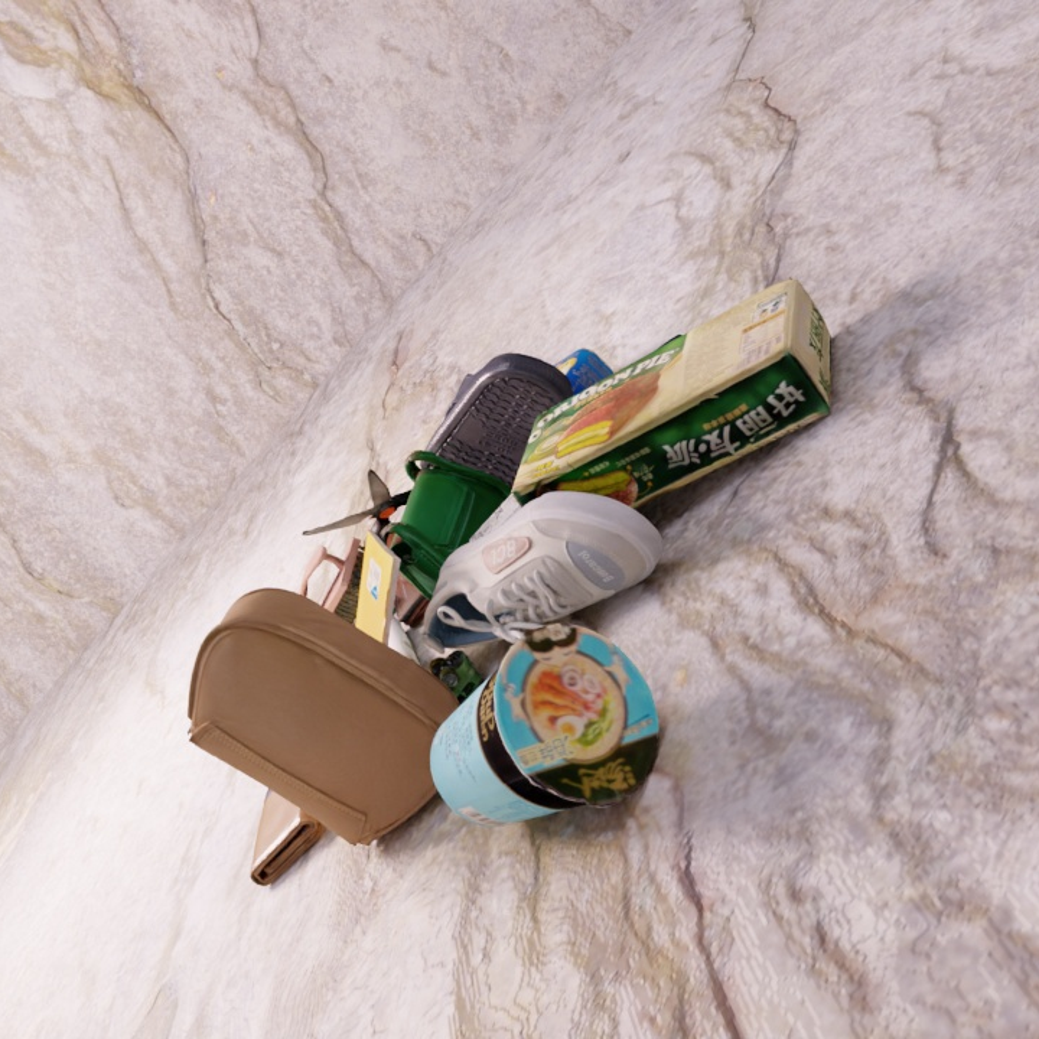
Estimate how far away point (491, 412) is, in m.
1.194
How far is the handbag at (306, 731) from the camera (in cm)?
99.5
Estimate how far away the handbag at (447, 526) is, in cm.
120.0
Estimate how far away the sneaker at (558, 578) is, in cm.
98.6
